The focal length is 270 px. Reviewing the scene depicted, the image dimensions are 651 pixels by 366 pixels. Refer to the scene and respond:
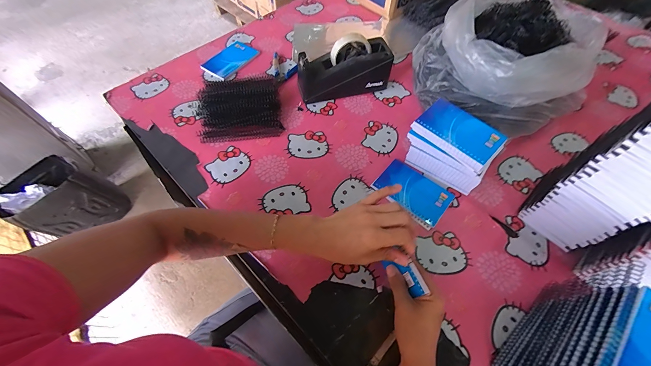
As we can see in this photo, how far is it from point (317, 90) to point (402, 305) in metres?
0.458

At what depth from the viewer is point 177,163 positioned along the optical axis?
54.8cm

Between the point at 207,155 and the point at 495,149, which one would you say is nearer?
the point at 495,149

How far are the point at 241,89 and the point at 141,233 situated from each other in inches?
14.86

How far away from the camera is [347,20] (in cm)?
82.8

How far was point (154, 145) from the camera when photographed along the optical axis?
1.865ft

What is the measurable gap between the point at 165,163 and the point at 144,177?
1296 mm

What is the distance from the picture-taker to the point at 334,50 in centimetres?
58.2

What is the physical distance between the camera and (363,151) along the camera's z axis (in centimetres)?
56.6

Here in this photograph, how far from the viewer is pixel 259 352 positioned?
0.522 metres

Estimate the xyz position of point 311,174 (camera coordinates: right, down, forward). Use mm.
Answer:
(-26, -16, 535)

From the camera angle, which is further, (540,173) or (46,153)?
(46,153)

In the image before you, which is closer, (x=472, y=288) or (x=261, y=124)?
(x=472, y=288)

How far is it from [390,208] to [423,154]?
201mm

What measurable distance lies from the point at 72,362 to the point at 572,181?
561mm

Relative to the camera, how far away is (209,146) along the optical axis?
1.851 ft

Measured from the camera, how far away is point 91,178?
1.210 meters

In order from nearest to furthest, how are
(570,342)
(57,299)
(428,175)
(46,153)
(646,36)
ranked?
(57,299) < (570,342) < (428,175) < (646,36) < (46,153)

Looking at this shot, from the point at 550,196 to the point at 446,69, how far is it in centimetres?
29.1

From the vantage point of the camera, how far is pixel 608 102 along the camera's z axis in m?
0.652

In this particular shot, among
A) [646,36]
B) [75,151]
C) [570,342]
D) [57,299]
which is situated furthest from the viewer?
[75,151]

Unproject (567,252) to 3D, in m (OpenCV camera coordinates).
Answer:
(0.402, 0.115, 0.455)

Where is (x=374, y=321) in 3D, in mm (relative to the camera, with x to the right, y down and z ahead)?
(72, 205, 406)
